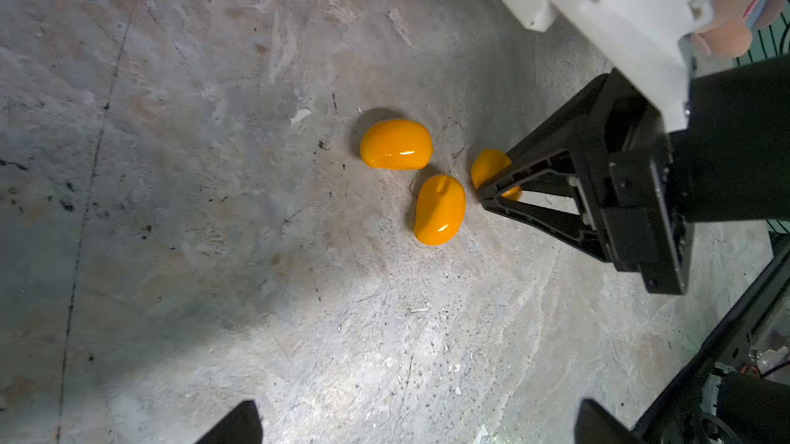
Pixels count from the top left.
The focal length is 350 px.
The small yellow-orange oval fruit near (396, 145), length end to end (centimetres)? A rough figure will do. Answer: 4cm
